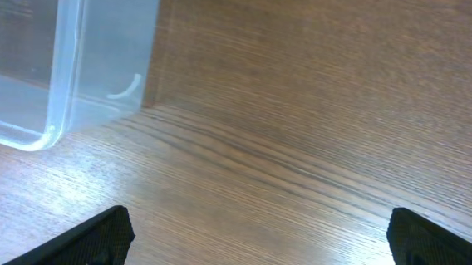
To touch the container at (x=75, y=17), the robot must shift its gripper 9.4 cm left, 6.2 cm up and 7.5 cm forward.
